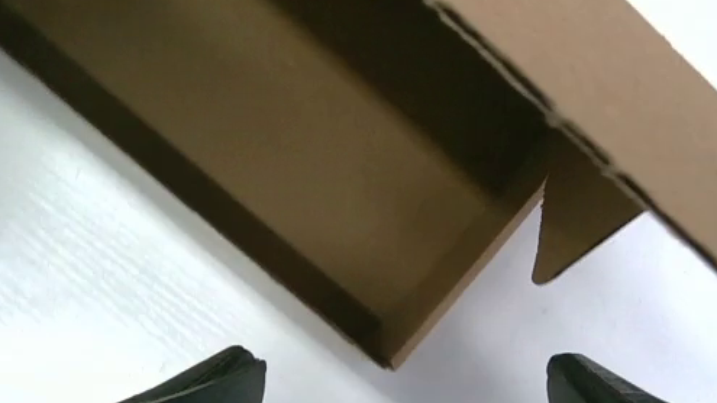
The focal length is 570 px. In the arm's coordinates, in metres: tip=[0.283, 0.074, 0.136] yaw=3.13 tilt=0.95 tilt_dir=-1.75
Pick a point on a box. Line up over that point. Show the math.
Box: at (367, 132)
Going straight down, the gripper lands at: (346, 342)
Gap right in the picture ≈ 0.008 m
Gap up in the picture ≈ 0.104 m
Picture right, in the arm's axes = (cos(yaw), sin(yaw)) = (cos(3.13), sin(3.13)) = (-1.000, 0.012)
Picture up, in the arm's axes = (-sin(yaw), cos(yaw)) = (-0.012, -1.000)
Move = gap right · picture right + gap up · picture up = 0.008 · (-1.000, 0.012) + 0.104 · (-0.012, -1.000) = (-0.009, -0.104) m
Target = tip + move = (0.283, 0.074) + (-0.009, -0.104) = (0.274, -0.030) m
Length of the move = √((-0.009)² + (-0.104)²) = 0.104 m
Lined up already (within 0.02 m)? 0.104 ≥ 0.02, so no
